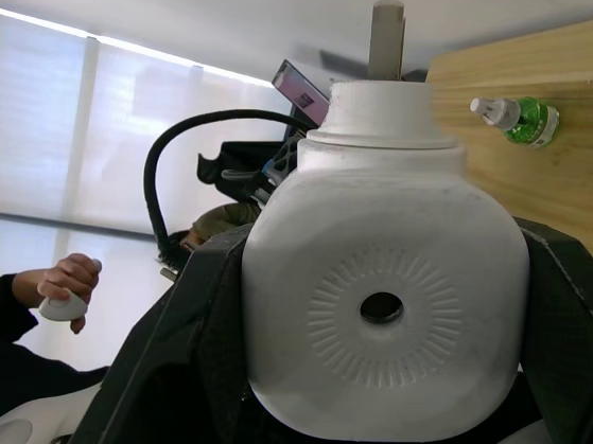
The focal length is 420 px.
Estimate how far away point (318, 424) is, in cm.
8.3
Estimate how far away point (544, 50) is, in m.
0.441
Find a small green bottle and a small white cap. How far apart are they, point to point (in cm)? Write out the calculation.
Small green bottle: at (526, 121), depth ≈ 38.6 cm
Small white cap: at (501, 112), depth ≈ 37.4 cm
Difference across the image ≈ 2.9 cm
Depth difference = 38.6 - 37.4 = 1.2 cm
Total distance = √(difference across the image² + depth difference²) = √(2.9² + 1.2²) = 3.1 cm
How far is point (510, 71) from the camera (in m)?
0.488
